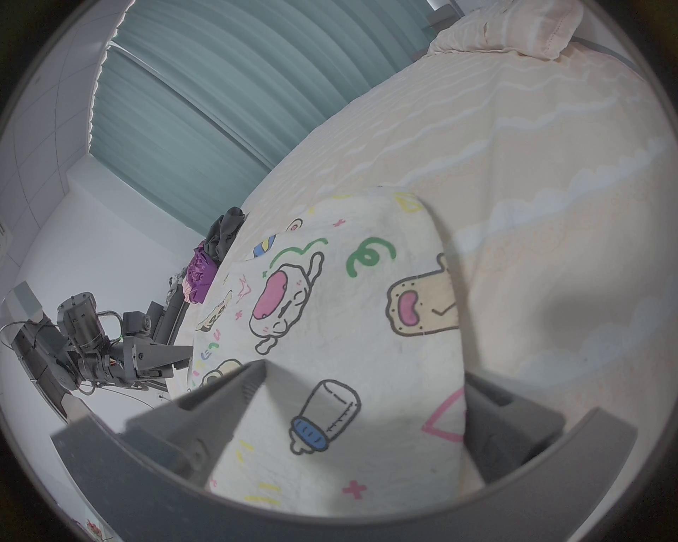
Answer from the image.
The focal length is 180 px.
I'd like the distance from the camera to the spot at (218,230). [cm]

64

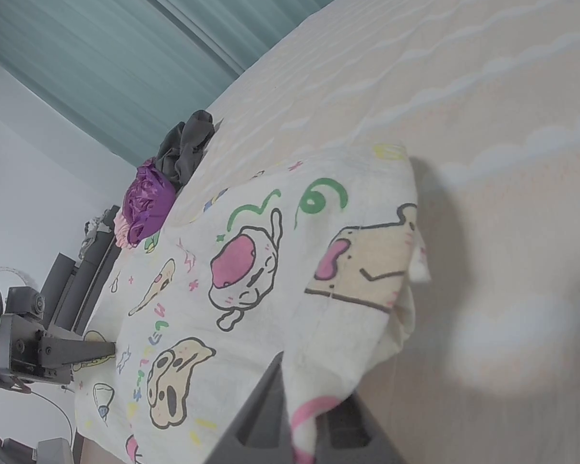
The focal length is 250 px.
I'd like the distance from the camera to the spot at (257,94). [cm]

55

